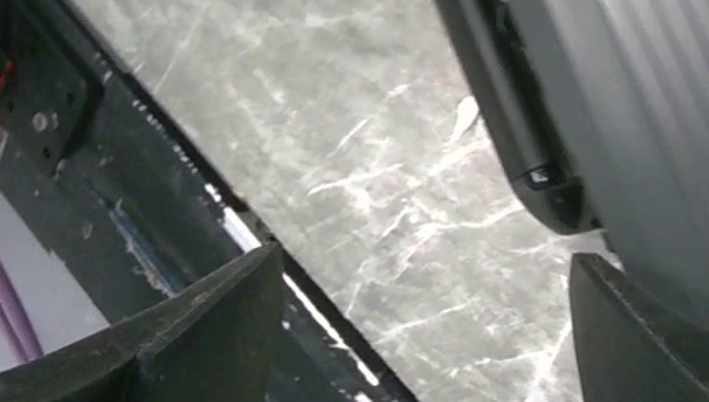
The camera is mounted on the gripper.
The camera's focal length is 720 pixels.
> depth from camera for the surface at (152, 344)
Maybe 9.6 centimetres.
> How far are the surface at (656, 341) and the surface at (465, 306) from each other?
Just about 20.6 centimetres.
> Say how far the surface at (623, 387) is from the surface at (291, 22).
Somewhere around 25.8 centimetres.
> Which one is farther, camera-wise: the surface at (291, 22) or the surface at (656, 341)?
The more distant is the surface at (291, 22).
